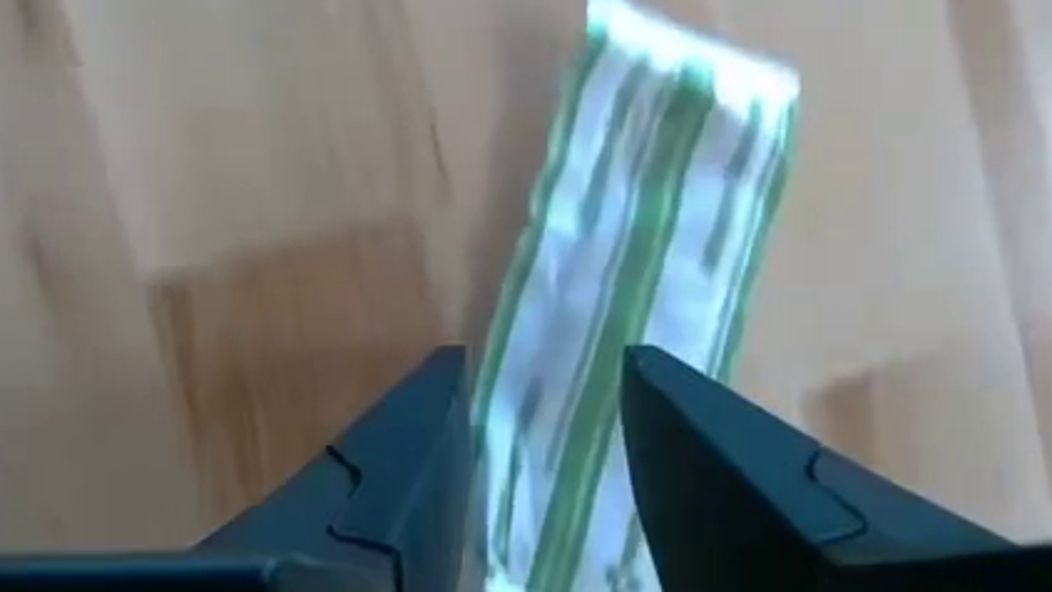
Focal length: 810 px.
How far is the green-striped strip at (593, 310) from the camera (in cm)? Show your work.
Real size ≈ 3.8 cm
Opposite edges: (502, 285), (737, 351)
Size in pixels = √((737 − 502)² + (351 − 285)²) = 244 px
Depth = focal length × real size ÷ size in pixels = 810 × 3.8 ÷ 244 = 12.6 cm
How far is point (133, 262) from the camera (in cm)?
10.9
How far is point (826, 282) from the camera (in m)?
0.132
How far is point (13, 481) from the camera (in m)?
0.105
